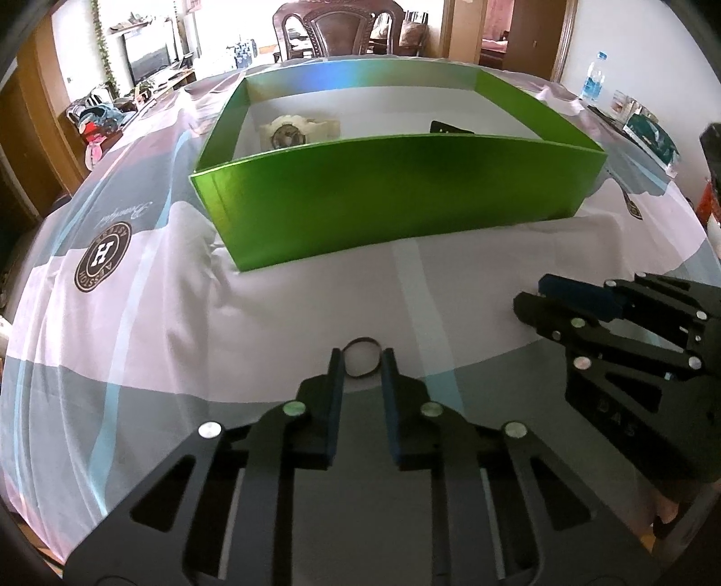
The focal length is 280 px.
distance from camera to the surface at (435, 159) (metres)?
Approx. 0.123 metres.

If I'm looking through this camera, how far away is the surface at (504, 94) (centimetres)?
Approx. 22.3 centimetres.

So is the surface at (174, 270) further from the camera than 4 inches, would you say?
Yes.

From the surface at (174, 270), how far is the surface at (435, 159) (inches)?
Approx. 6.3 inches.

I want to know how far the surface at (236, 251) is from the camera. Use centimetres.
Approx. 14.4 centimetres.

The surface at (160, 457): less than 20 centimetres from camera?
Yes.

